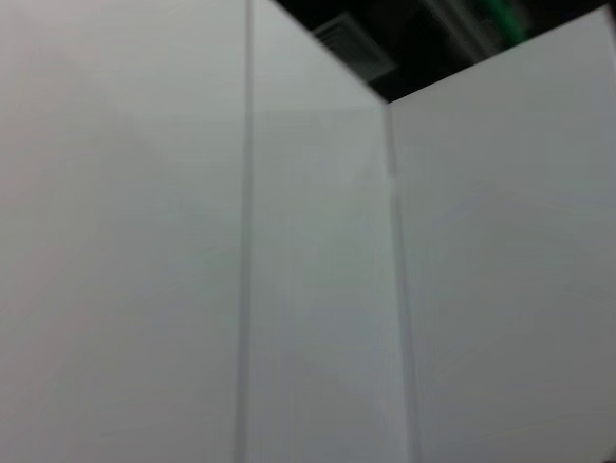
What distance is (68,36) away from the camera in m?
0.639

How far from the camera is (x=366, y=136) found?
1093 mm

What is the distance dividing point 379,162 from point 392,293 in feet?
0.769

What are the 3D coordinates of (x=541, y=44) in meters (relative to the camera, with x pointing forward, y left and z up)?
(1.048, -0.373, 0.299)

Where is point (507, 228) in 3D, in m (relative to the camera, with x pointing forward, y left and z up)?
(0.974, -0.299, 0.004)

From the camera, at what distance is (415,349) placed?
3.248 ft

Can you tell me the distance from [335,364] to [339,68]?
0.504 m

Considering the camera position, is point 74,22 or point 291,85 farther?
point 291,85

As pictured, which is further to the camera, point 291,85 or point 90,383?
point 291,85

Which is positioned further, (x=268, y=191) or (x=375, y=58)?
(x=375, y=58)

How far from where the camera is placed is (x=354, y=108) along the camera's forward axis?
108.6 cm

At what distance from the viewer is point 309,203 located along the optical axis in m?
0.893

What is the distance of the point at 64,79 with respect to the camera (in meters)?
0.620

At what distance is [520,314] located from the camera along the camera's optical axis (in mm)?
927

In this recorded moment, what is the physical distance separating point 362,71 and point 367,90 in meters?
1.708

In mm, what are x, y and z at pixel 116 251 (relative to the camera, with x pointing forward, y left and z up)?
(603, 180, -18)

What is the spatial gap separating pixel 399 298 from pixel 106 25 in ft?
1.943

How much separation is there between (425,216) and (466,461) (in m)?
0.377

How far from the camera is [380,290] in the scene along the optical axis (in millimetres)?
990

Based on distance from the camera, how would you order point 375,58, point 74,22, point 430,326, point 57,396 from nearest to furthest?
point 57,396
point 74,22
point 430,326
point 375,58

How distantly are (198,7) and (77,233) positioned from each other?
372 millimetres

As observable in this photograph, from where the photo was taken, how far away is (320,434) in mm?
781

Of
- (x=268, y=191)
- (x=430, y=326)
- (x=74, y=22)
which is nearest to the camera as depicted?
(x=74, y=22)
